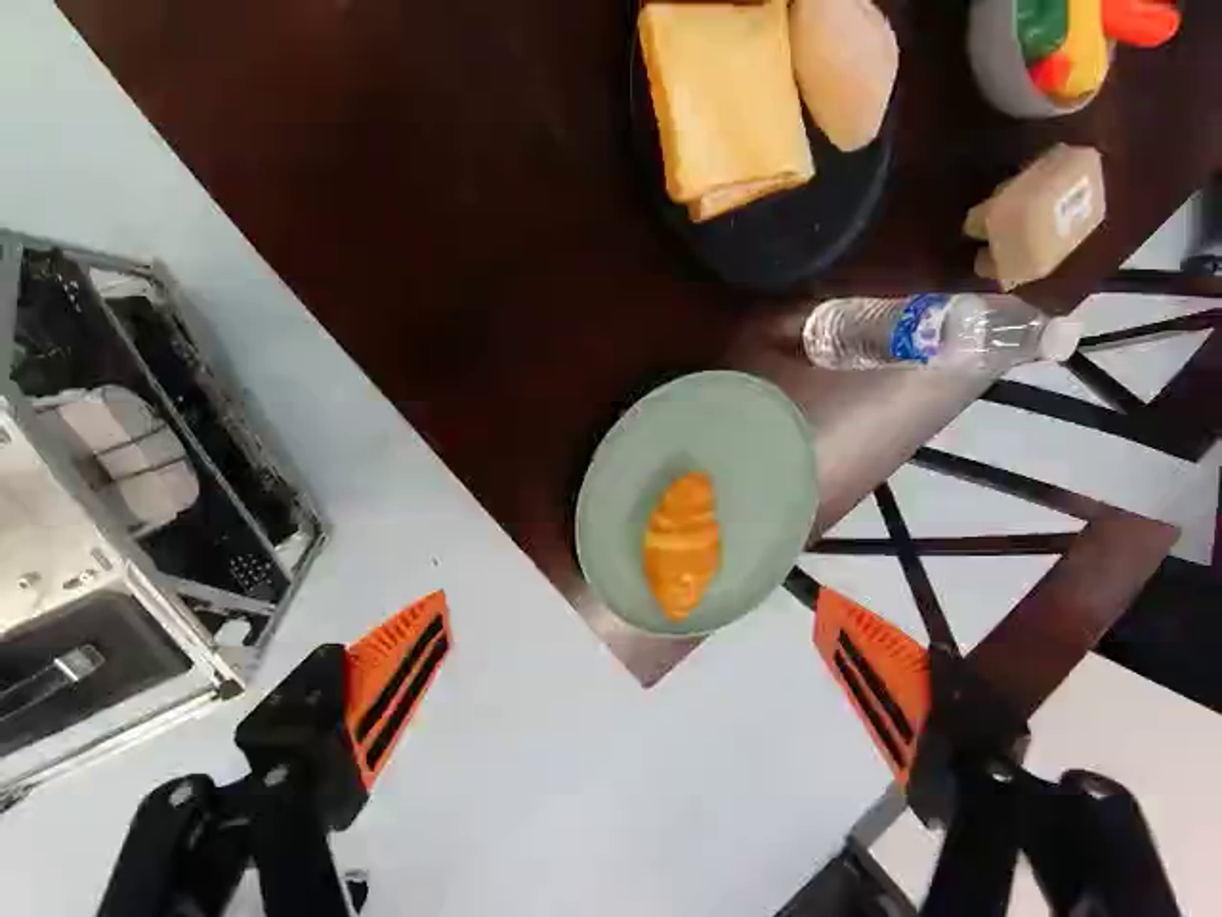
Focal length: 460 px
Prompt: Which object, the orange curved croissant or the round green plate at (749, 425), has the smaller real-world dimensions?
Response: orange curved croissant

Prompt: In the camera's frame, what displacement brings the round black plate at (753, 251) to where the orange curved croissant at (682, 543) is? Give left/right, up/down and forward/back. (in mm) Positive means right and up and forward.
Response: [-58, -248, 18]

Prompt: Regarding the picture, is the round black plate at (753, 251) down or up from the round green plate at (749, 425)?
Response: up

